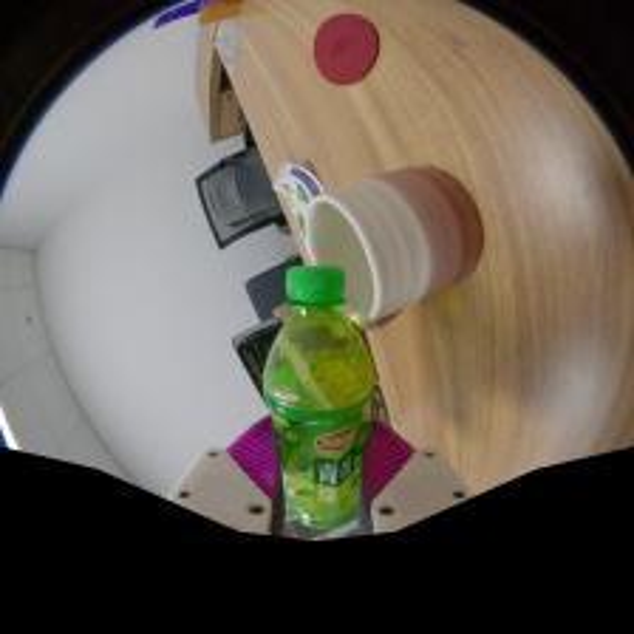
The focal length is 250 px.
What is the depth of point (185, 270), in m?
1.31
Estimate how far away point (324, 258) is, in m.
0.15
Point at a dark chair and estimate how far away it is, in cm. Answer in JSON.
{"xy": [241, 196], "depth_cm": 91.2}
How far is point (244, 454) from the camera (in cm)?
9.4
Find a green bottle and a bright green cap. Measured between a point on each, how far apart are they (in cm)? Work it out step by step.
Green bottle: pixel (321, 397), depth ≈ 9.3 cm
Bright green cap: pixel (312, 284), depth ≈ 9.8 cm
Gap across the image ≈ 4.5 cm
Depth gap = 9.8 - 9.3 = 0.5 cm
Total distance = √(gap across the image² + depth gap²) = √(4.5² + 0.5²) = 4.5 cm
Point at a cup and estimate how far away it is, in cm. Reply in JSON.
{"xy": [383, 236], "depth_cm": 9.6}
